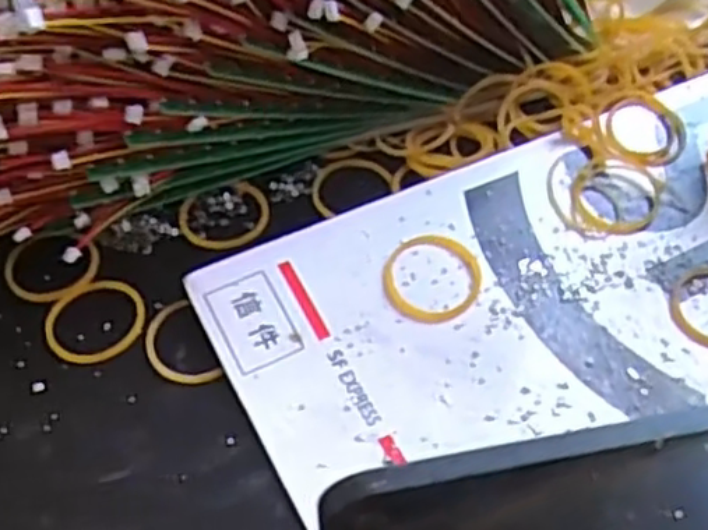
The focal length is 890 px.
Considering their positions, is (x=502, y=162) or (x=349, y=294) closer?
(x=349, y=294)

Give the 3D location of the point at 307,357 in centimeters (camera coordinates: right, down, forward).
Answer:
(-1.4, 2.8, 26.9)

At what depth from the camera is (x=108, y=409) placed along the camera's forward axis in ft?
0.856

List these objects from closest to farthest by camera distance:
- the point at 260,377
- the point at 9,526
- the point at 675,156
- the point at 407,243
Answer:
the point at 9,526
the point at 260,377
the point at 407,243
the point at 675,156

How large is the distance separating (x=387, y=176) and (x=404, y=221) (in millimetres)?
28

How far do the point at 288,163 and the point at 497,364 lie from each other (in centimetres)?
10.8

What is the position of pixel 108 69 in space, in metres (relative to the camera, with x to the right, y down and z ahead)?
(-0.073, -0.059, 0.265)

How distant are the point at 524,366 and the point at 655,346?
4.3cm

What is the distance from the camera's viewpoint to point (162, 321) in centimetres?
27.9

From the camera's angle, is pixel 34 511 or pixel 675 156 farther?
pixel 675 156

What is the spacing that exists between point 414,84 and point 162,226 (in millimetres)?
102

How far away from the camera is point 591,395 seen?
263 millimetres

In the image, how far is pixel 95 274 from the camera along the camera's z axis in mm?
291

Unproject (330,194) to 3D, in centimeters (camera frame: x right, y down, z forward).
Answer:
(-0.8, -2.5, 31.3)

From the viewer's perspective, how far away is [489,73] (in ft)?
1.069

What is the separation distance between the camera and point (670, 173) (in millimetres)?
317

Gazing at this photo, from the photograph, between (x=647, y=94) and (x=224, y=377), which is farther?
(x=647, y=94)

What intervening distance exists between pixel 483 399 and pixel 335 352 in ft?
0.153

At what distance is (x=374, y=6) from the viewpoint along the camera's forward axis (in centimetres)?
27.8

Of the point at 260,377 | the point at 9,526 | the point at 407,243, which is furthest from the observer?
the point at 407,243

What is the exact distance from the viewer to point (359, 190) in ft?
1.032

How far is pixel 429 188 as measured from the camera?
1.006 feet

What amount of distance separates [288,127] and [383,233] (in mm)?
54
